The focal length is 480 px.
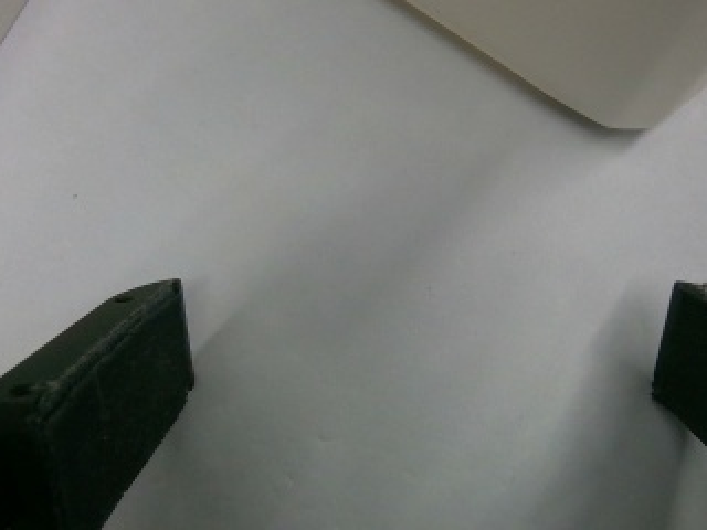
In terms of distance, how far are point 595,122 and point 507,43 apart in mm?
32

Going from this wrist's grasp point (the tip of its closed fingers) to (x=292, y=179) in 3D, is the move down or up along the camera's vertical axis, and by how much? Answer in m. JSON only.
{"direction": "up", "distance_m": 0.029}

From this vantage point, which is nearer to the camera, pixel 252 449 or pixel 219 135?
pixel 252 449

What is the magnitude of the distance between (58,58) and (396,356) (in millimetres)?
128

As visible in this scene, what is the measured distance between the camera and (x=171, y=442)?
9.5 centimetres

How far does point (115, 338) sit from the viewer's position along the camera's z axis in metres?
0.068

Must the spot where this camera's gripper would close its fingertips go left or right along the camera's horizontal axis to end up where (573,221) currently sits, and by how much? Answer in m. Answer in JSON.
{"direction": "right", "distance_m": 0.037}

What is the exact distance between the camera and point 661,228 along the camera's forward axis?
111mm

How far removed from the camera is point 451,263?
10.9 centimetres

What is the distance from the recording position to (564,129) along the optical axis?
0.407ft

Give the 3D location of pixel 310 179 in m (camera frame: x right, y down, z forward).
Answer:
(-0.010, -0.021, 0.120)

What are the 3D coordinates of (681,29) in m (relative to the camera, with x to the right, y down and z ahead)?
(0.062, -0.045, 0.087)

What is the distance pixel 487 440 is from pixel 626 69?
8.3cm

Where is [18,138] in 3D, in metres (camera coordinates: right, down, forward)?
(-0.087, -0.033, 0.129)

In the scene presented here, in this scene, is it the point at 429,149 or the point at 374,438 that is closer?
the point at 374,438

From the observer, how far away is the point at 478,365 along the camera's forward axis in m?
0.099

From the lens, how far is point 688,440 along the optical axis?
3.58 inches

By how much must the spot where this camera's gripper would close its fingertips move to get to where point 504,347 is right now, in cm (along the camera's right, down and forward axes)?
(1.6, 1.0, -1.2)

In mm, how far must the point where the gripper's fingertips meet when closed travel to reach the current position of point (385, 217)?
21

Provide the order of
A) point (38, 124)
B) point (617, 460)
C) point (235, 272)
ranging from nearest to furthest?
1. point (617, 460)
2. point (235, 272)
3. point (38, 124)

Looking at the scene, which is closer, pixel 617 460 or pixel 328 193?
pixel 617 460

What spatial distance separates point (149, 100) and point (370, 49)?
6.3 cm

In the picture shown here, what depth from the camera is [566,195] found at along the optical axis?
11.6 centimetres

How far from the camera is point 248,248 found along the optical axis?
113 millimetres

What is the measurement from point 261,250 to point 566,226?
0.072 meters

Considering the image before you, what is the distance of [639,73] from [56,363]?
4.60 inches

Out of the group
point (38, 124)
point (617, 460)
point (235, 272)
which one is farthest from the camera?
point (38, 124)
